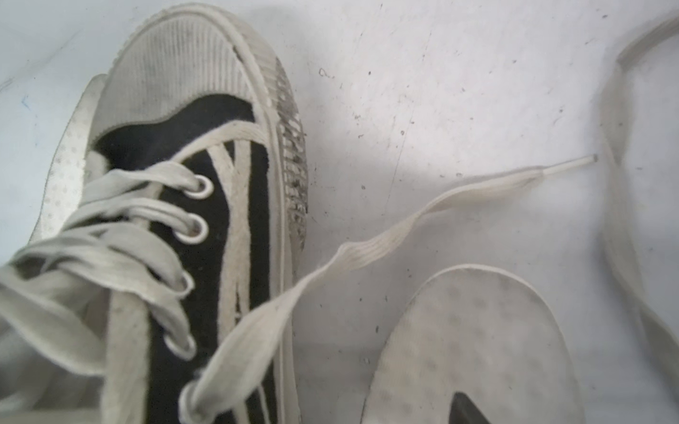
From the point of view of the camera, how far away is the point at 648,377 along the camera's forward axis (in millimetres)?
99

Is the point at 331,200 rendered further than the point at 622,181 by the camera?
Yes

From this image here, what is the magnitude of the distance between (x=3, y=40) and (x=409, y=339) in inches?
18.25

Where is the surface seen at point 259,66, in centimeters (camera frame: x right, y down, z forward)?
(-3.1, -5.3, 12.9)

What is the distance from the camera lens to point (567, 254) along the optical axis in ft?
0.376

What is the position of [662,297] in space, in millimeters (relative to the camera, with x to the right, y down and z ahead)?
(107, 26, 102)

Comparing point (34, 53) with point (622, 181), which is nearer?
point (622, 181)

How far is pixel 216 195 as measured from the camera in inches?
4.15

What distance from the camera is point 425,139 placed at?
0.468 ft

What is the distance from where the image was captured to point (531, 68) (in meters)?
0.131

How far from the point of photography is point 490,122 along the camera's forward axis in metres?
0.133

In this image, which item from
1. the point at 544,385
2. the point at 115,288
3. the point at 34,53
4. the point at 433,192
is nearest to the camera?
the point at 115,288

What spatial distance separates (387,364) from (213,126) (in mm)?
118

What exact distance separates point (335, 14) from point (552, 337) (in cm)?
17.1

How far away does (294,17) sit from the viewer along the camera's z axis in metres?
0.184

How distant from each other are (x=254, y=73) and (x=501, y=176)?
105mm

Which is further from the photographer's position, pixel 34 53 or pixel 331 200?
pixel 34 53

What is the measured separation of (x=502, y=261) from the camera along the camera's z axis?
122 mm

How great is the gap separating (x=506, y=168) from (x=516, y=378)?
2.91 inches

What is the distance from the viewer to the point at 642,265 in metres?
0.106

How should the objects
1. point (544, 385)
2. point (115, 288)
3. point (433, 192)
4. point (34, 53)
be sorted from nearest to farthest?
point (115, 288), point (544, 385), point (433, 192), point (34, 53)

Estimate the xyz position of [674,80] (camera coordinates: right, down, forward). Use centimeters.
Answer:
(11.7, -4.3, 11.1)

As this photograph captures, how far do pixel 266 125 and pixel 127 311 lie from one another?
0.075 metres
